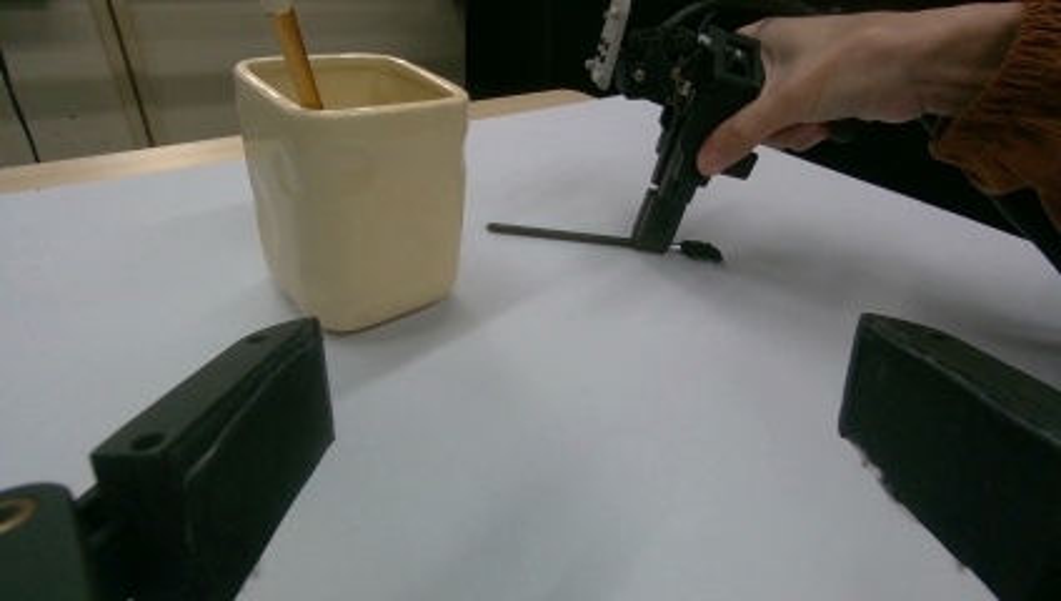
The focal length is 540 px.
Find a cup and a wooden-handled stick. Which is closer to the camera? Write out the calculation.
Cup: at (356, 166), depth ≈ 21.2 cm
Wooden-handled stick: at (294, 43), depth ≈ 18.1 cm
Comparison: 18.1 < 21.2
Answer: wooden-handled stick
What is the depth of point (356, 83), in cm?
27.4
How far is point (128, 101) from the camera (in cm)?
119.5
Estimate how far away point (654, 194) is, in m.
0.346
